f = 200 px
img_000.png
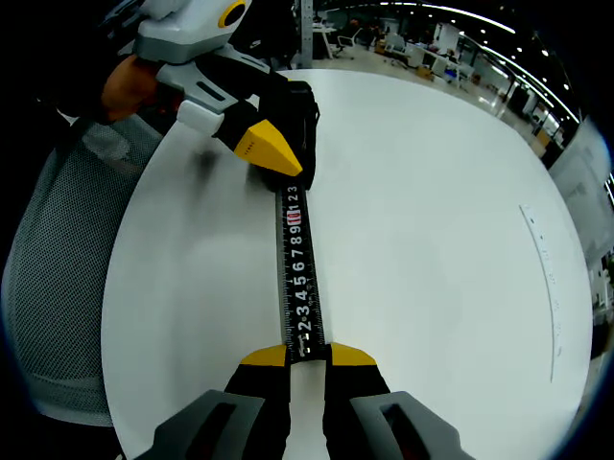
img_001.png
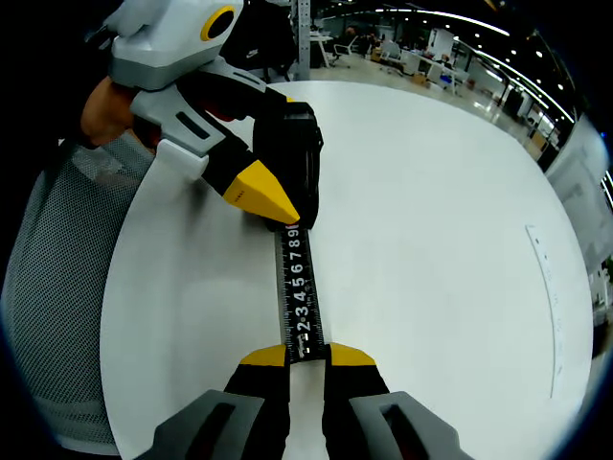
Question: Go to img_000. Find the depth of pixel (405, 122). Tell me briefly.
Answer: Roughly 22.2 cm from the viewpoint.

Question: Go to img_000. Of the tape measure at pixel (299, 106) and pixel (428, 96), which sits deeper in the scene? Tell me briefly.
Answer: Pixel (428, 96), I'd say.

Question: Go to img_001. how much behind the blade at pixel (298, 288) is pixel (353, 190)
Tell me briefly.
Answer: Around 5.1 cm, I think.

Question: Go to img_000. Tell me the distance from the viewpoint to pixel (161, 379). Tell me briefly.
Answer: 10.4 cm from the camera.

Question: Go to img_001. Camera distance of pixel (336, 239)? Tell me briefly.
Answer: 15.5 cm.

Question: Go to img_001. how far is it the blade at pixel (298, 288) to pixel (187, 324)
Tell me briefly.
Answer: 9.0 cm

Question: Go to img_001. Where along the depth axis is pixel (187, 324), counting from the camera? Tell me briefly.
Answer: Around 12.4 cm.

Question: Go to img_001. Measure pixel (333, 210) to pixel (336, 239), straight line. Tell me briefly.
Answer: That's roughly 2.7 cm.

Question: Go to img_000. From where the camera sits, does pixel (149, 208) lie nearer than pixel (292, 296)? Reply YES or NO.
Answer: NO.

